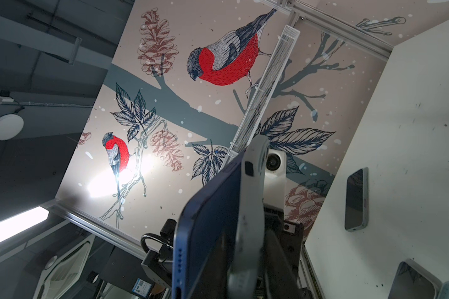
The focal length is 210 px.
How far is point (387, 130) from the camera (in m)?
0.558
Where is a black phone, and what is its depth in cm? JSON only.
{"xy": [356, 198], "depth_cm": 54.3}
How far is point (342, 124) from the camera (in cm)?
79.2
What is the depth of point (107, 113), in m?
0.839
